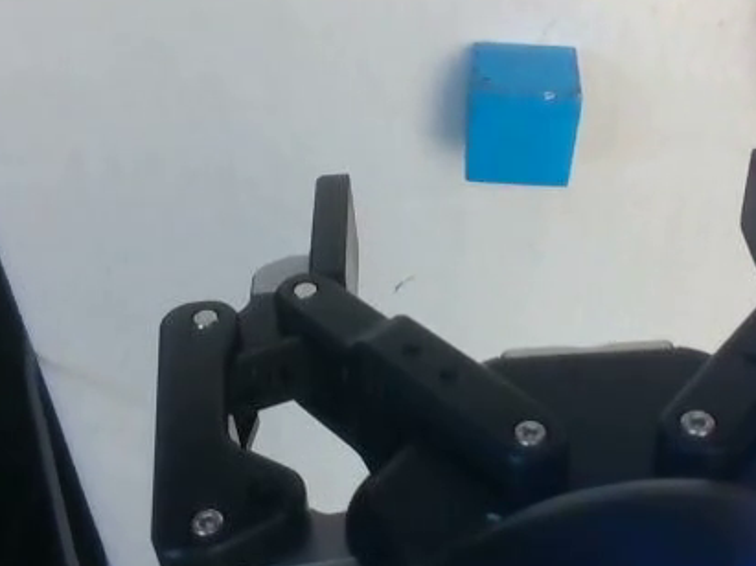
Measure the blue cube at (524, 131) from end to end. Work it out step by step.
True span: about 6.7 cm
Opposite edges: (524, 45), (524, 184)
Apparent span = 184 - 45 = 139 px
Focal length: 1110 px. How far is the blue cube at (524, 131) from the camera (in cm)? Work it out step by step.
Depth = focal length * true span / apparent span = 1110 * 6.7 / 139 = 53.5 cm
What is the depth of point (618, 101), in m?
0.561
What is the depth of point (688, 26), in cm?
53.3
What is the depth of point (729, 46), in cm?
53.9
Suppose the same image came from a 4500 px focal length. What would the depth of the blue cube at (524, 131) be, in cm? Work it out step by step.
Depth = focal length * true span / apparent span = 4500 * 6.7 / 139 = 216.9 cm
